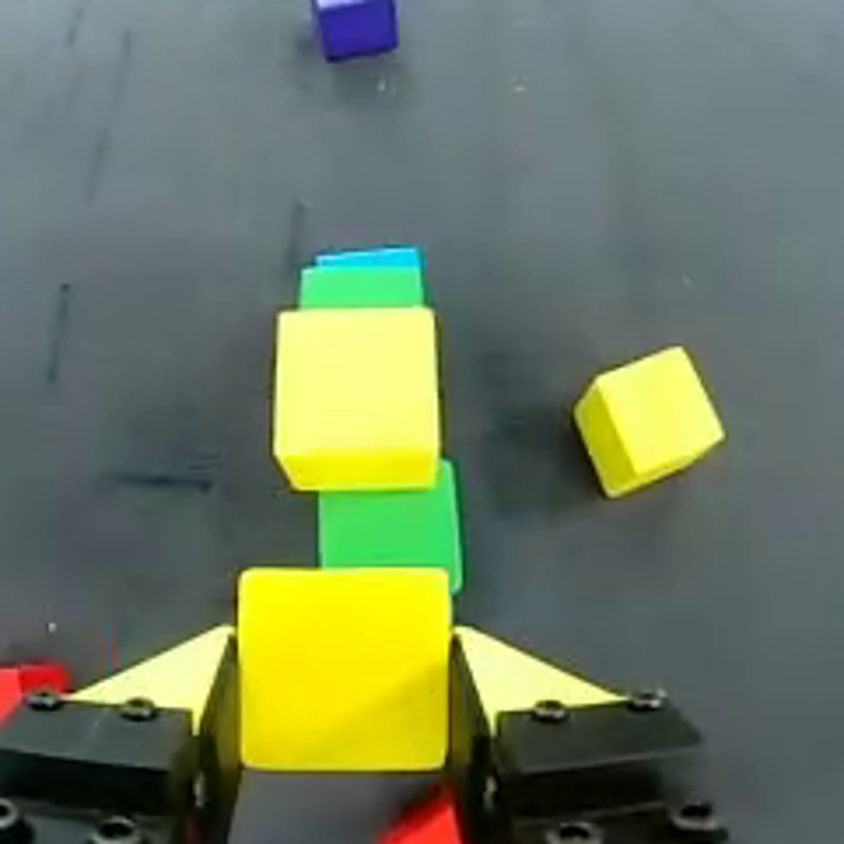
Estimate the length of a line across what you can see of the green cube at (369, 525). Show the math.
Real span ≈ 3.0 cm
Endpoints: (320, 525), (457, 525)
Span in pixels = 457 - 320 = 137 px
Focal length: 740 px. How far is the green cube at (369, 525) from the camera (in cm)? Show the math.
Depth = focal length · real span / span in pixels = 740 · 3.0 / 137 = 16.2 cm
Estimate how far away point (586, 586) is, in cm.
20.4
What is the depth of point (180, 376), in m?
0.242
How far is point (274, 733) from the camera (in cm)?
9.7
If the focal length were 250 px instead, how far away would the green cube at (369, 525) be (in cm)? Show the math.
Depth = focal length · real span / span in pixels = 250 · 3.0 / 137 = 5.5 cm
